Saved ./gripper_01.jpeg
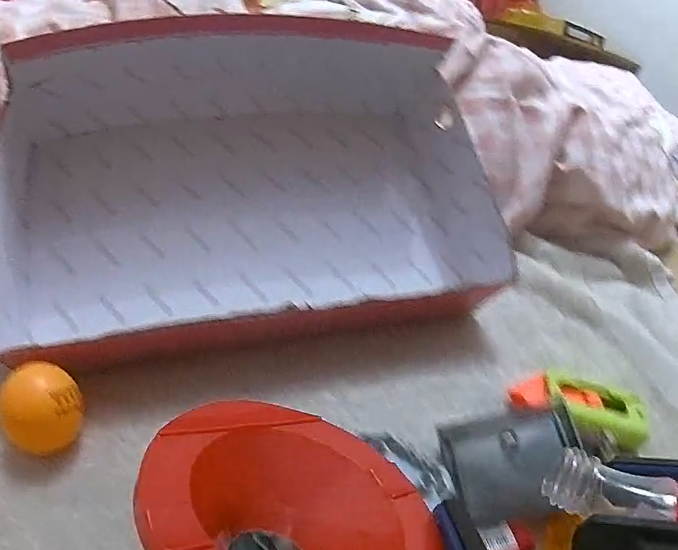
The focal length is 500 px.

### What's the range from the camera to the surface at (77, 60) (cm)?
Approximately 23.9 centimeters.

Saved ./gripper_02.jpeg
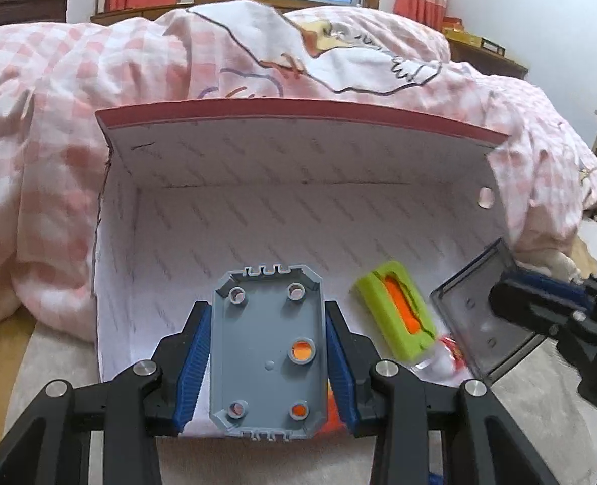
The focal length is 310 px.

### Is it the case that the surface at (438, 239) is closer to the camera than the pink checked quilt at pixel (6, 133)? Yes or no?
No.

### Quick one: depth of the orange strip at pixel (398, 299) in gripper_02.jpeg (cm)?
Somewhere near 20.8 centimeters.

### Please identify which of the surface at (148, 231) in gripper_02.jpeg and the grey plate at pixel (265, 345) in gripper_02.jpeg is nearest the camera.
Looks like the grey plate at pixel (265, 345) in gripper_02.jpeg.

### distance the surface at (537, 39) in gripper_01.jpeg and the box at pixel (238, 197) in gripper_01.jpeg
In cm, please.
They're about 257.1 centimeters apart.

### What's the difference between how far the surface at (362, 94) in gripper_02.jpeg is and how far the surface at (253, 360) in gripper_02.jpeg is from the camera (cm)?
The surface at (362, 94) in gripper_02.jpeg is 12.9 centimeters farther back.

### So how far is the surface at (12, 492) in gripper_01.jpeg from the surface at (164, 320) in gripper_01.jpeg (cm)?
The distance is about 12.3 centimeters.

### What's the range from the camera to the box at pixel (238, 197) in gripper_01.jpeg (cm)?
Approximately 30.9 centimeters.

